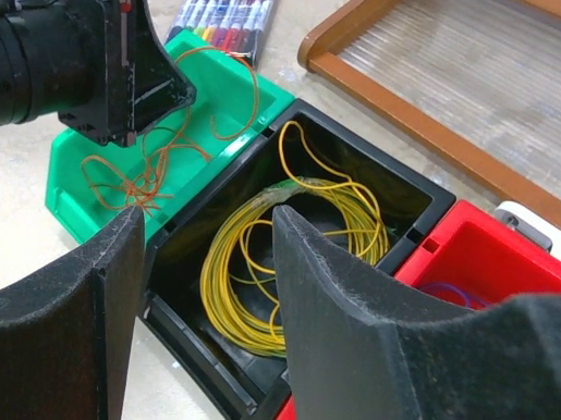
Question: Where does the black bin at (240,377) sit laterally compared with the fingertips?
Answer: Right by 0.7 in.

